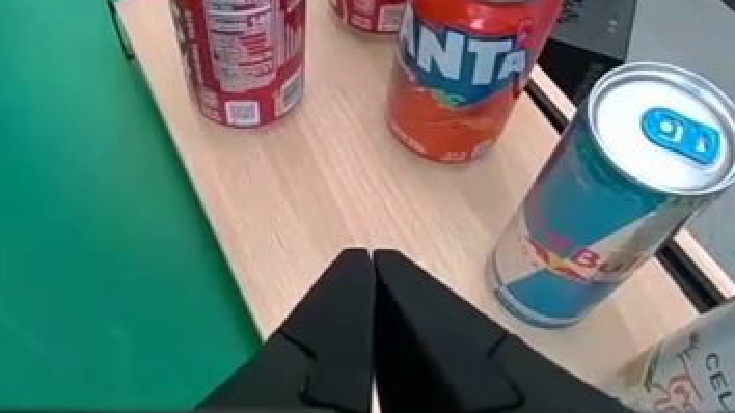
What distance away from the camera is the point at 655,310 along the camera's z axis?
35.1 cm

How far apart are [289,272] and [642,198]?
0.176 m

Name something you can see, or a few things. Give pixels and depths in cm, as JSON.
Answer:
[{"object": "Fanta can", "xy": [472, 34], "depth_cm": 27.0}, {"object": "blue can", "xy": [623, 191], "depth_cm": 21.9}]

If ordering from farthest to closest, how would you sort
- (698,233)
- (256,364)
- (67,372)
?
1. (698,233)
2. (67,372)
3. (256,364)

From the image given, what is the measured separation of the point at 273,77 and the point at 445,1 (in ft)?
0.352

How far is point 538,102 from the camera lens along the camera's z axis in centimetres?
44.6

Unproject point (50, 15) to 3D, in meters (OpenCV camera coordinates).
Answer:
(-0.225, -0.135, 0.452)

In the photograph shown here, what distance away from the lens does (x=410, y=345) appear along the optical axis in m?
0.079

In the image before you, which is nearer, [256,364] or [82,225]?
[256,364]

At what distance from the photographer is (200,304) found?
370 millimetres

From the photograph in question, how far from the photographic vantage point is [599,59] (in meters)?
0.853

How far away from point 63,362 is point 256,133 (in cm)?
15.9

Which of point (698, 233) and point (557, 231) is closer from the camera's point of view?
point (557, 231)

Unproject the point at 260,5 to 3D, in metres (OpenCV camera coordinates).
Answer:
(-0.048, -0.089, 0.291)

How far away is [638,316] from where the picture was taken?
34.8 cm

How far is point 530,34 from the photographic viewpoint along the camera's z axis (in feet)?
0.914

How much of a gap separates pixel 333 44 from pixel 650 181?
242 mm

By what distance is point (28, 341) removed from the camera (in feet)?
1.142
